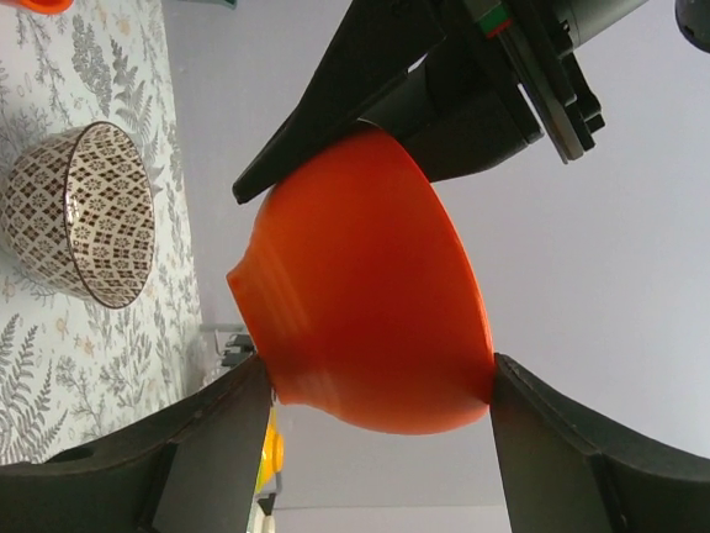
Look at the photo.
From the lens, the resting red-orange bowl at (353, 283) is about 12.8 cm away.
The resting red-orange bowl at (353, 283) is approximately 6.5 cm in width.
Measured from the camera, the patterned bowl at (62, 221) is 25.0 cm away.
The patterned bowl at (62, 221) lies at a distance from the resting red-orange bowl at (353, 283) of about 20.5 cm.
